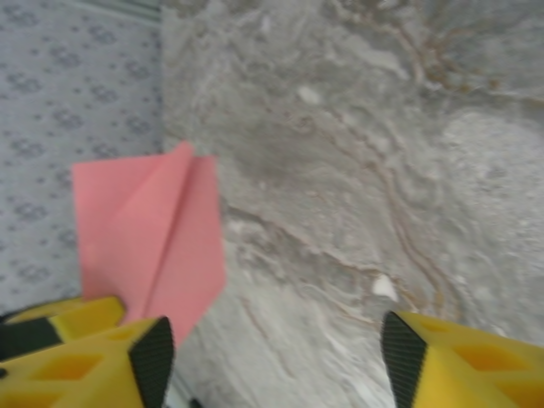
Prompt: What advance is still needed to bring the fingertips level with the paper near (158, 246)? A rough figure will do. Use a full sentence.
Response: The fingertips would come level with the paper near (158, 246) after a forward move of 0.12m.

